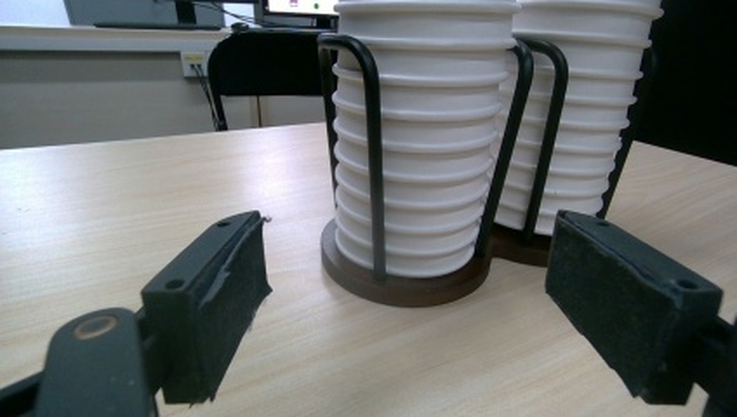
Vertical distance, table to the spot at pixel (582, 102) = 100 mm.
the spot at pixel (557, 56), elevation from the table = 123 mm.
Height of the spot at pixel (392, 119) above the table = 96 mm.
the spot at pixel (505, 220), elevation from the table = 23 mm.
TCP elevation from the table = 78 mm.
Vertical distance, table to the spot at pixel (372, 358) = 0 mm.
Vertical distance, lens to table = 135 mm.
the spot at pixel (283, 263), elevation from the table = 0 mm.
